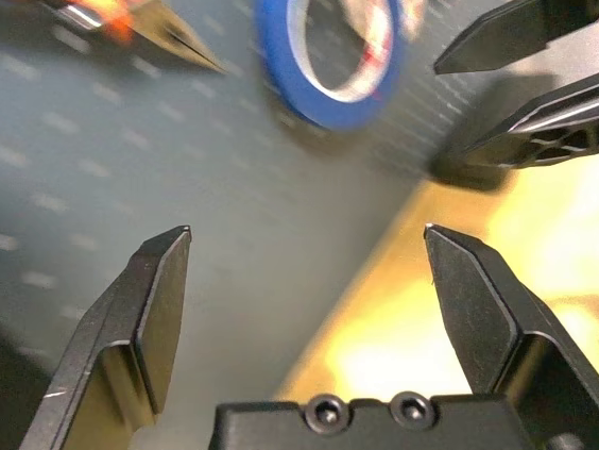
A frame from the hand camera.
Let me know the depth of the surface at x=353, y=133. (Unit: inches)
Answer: 14.0 in
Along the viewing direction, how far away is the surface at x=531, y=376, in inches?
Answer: 3.4 in
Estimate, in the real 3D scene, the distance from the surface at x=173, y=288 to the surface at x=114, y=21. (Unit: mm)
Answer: 138 mm
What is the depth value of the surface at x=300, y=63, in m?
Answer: 0.271 m
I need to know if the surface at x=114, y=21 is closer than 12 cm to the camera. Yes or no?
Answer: no
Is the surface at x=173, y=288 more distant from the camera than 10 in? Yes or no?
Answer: no
